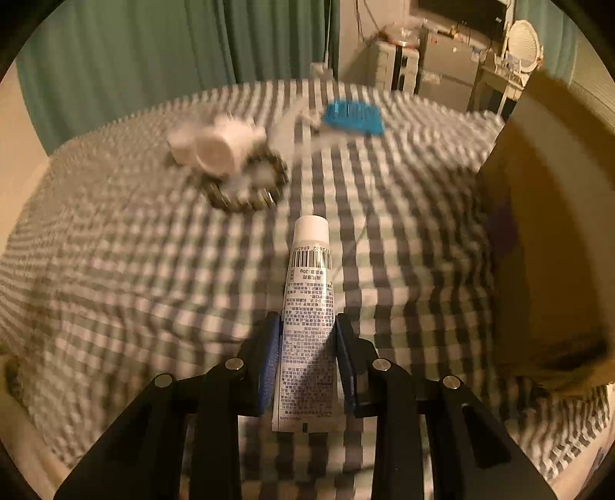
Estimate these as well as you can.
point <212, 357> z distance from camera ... 0.121 meters.
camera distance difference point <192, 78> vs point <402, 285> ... 0.959 meters.
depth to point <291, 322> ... 0.108 meters.
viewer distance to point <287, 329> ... 0.107 meters.
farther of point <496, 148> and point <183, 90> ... Point <183, 90>.
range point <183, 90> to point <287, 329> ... 1.629 meters.
